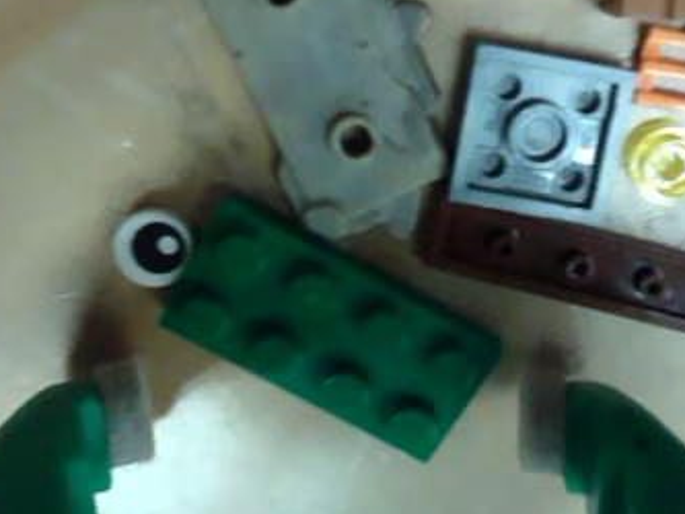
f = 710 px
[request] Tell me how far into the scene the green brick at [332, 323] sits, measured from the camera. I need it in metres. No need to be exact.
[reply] about 0.08 m
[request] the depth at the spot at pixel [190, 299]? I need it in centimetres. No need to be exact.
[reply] about 8 cm
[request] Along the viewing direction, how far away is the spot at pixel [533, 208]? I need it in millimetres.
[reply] about 82 mm
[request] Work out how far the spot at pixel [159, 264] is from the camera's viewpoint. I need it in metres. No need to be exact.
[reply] about 0.08 m
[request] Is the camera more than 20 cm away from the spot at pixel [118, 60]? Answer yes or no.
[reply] no
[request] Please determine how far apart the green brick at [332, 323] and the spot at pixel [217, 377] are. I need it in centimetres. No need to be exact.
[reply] about 2 cm
